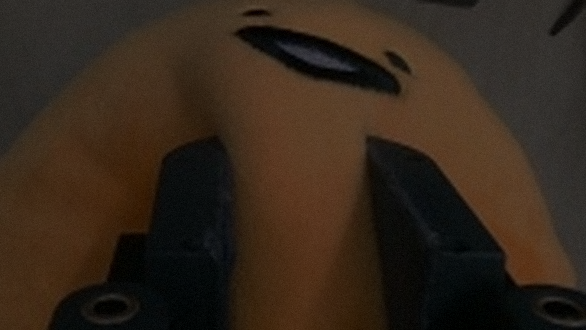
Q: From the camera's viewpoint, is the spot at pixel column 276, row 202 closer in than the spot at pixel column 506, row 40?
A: yep
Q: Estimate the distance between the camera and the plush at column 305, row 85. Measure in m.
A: approximately 0.093 m
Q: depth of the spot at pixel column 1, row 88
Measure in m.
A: approximately 0.173 m
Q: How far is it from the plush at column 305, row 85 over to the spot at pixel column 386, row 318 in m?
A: approximately 0.031 m
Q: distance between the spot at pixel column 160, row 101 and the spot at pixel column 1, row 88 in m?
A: approximately 0.090 m
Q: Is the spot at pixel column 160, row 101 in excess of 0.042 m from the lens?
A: yep
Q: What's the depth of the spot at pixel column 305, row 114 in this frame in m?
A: approximately 0.091 m
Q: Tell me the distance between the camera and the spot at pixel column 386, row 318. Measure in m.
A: approximately 0.084 m
